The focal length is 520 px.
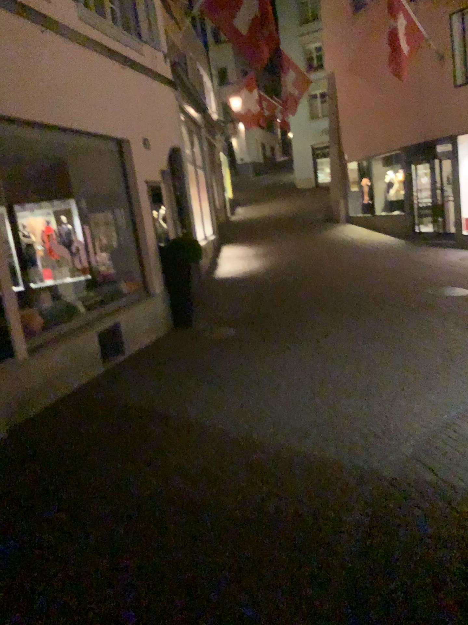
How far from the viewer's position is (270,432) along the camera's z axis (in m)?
4.11

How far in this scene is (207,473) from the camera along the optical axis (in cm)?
347

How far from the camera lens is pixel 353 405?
182 inches

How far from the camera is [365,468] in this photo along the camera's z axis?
3439 millimetres

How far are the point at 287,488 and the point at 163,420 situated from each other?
4.94 ft

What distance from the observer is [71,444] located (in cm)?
403

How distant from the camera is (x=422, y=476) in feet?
10.8

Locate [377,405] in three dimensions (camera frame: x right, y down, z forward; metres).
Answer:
(1.28, 0.88, 4.62)

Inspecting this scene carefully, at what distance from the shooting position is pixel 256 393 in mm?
4930

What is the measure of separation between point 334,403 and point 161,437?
159 centimetres

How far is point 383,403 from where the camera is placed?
4.67m

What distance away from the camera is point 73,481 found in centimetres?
346

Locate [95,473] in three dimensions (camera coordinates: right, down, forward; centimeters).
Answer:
(-93, 113, 354)

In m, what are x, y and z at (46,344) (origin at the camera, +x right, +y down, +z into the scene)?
(-1.74, 0.36, 4.89)

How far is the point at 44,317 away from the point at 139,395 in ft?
3.81
